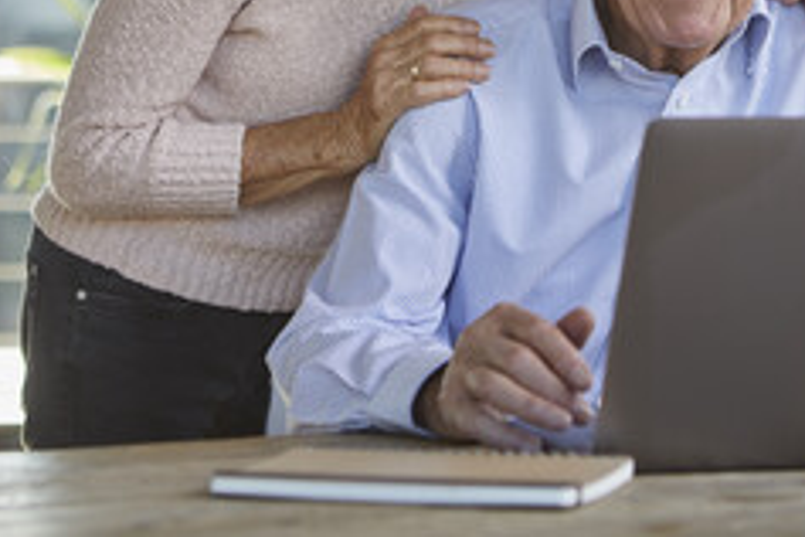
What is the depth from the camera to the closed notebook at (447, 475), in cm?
129.5
